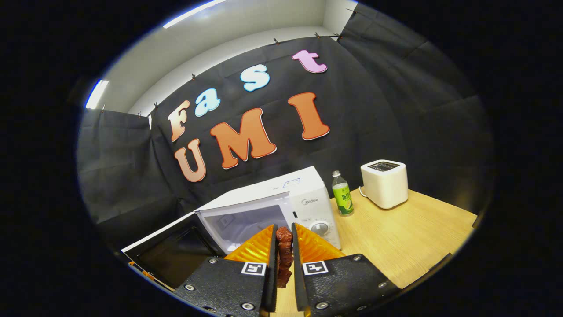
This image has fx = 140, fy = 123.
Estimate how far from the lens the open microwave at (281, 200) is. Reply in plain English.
The camera sees the open microwave at (281, 200) at a depth of 29.9 cm.

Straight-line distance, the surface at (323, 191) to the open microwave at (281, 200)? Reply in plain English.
The surface at (323, 191) and the open microwave at (281, 200) are 9.6 cm apart.

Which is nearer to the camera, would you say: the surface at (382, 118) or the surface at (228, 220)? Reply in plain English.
Comparing the surface at (382, 118) and the surface at (228, 220), the smaller distance from the camera belongs to the surface at (228, 220).

